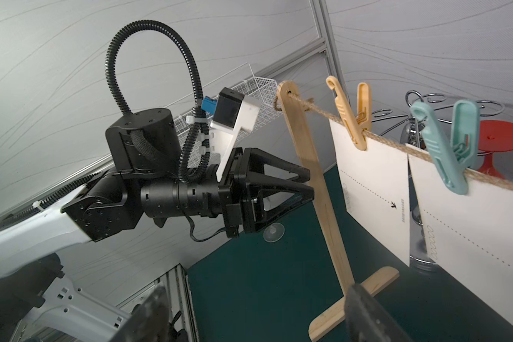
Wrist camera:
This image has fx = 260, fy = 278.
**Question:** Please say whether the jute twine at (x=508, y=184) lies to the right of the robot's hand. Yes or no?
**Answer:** yes

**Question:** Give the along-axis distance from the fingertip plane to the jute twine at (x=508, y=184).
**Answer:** 3.3 in

